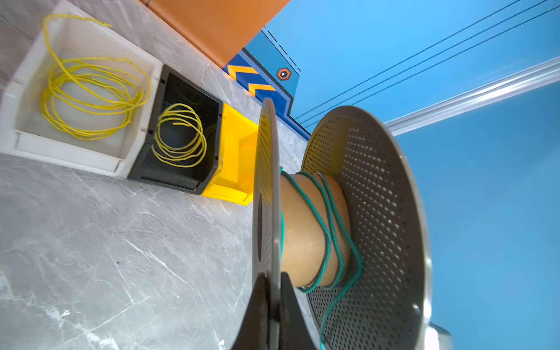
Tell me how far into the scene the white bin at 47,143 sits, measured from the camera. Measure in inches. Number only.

9.0

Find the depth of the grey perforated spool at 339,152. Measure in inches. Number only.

5.8

